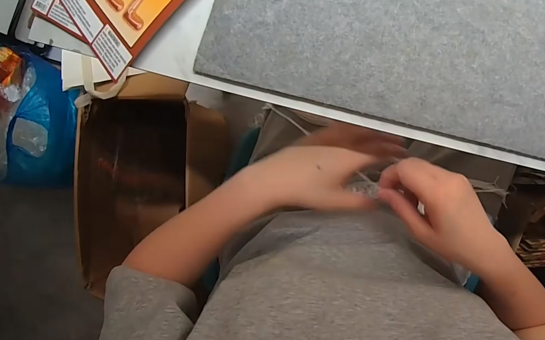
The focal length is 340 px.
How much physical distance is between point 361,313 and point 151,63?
29.5 cm

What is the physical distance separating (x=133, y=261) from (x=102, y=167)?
50.0cm

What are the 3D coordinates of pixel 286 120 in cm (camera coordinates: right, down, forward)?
(2.0, -7.3, 49.0)

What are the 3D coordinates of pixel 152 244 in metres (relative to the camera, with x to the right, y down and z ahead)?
(-0.143, 0.089, 0.370)

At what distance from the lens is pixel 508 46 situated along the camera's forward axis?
24.9 centimetres

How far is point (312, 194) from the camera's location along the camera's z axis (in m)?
0.342

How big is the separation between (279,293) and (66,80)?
681 millimetres

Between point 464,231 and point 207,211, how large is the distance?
0.259 metres

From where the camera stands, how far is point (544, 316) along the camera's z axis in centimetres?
28.6

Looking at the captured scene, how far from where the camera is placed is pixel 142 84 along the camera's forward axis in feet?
2.125

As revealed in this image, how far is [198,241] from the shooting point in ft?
1.164

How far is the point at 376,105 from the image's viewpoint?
27.1cm

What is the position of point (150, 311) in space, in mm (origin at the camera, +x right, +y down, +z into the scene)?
(-122, 134, 285)

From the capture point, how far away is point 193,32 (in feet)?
0.965

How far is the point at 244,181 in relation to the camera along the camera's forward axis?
0.359 meters

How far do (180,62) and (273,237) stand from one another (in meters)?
0.235

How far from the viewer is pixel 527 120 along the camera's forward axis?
0.253m
